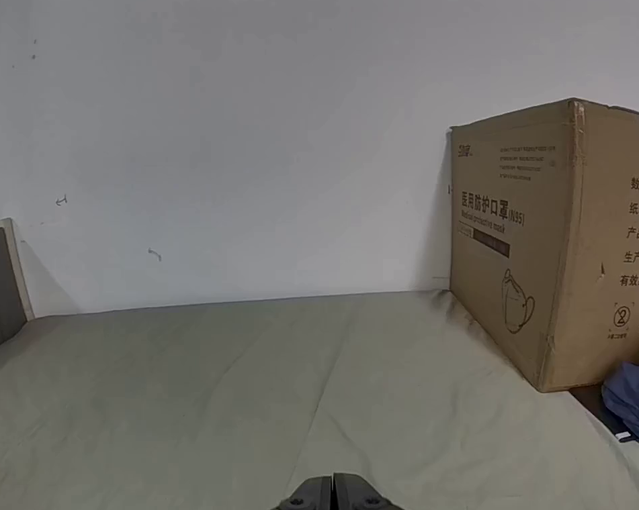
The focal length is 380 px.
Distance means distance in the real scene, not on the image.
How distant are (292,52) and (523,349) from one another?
3.205 feet

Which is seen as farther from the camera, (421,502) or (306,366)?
(306,366)

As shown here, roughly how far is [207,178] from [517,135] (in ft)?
2.76

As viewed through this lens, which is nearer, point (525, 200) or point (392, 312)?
point (525, 200)

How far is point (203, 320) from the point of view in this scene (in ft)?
3.31

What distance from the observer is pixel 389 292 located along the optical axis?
1.15m

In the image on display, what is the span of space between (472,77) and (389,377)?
2.990ft

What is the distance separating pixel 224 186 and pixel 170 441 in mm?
775

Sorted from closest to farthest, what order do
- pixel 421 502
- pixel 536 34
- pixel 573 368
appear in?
pixel 421 502
pixel 573 368
pixel 536 34

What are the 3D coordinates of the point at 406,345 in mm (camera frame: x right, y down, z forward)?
(188, 192, 788)

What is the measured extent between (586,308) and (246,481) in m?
0.59

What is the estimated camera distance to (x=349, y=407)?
583 mm

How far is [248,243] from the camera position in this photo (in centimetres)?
115.2

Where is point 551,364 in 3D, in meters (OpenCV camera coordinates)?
(0.402, 0.178, 0.561)

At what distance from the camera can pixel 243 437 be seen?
520 millimetres

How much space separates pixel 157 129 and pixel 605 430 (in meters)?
1.31

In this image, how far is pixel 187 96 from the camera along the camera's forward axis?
3.463 ft

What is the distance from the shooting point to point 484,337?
2.647ft

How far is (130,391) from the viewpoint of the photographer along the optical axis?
0.66m

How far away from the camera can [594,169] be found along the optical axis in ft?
1.58

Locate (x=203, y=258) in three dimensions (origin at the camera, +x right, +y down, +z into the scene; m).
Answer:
(-0.362, 0.005, 1.162)

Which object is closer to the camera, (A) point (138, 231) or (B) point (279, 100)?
(B) point (279, 100)

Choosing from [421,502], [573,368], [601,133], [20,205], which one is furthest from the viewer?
[20,205]
